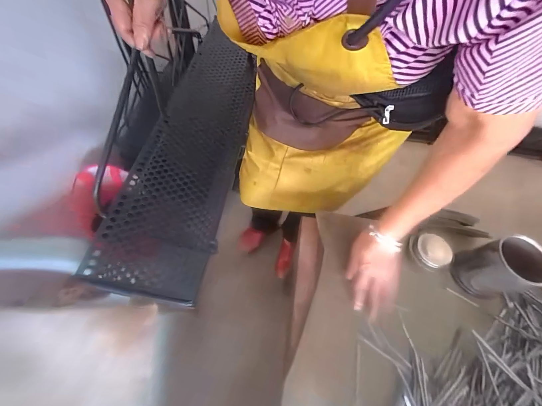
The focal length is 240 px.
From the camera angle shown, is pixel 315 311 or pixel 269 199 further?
pixel 269 199

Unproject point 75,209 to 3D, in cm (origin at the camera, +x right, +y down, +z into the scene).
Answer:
(-64.7, 2.1, 79.7)

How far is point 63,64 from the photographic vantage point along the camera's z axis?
736 millimetres

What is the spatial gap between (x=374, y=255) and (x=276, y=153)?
0.273 metres

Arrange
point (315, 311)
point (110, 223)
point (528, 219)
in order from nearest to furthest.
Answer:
point (110, 223) < point (315, 311) < point (528, 219)

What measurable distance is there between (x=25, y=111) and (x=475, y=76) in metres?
0.761

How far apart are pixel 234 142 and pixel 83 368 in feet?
1.662

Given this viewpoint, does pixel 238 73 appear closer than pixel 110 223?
No

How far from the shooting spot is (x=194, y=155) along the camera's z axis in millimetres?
400

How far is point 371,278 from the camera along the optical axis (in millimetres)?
412

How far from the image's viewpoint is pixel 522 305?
1.401 ft

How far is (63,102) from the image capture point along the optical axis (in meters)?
0.693

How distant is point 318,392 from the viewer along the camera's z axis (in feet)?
1.159

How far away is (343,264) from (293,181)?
0.727ft

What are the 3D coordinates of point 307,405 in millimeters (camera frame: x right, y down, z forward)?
(51, 289, 343)

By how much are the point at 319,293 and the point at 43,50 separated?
37.63 inches

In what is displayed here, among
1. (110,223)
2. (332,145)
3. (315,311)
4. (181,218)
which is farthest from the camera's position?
(332,145)

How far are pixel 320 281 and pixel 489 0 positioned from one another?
403 millimetres

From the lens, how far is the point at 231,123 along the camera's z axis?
1.488 ft

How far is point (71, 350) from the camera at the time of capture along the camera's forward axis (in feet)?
1.487

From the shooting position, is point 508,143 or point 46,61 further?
point 46,61

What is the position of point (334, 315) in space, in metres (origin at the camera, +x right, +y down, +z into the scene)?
(0.110, 0.195, 0.417)

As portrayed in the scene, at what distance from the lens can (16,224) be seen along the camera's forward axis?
58.9 cm
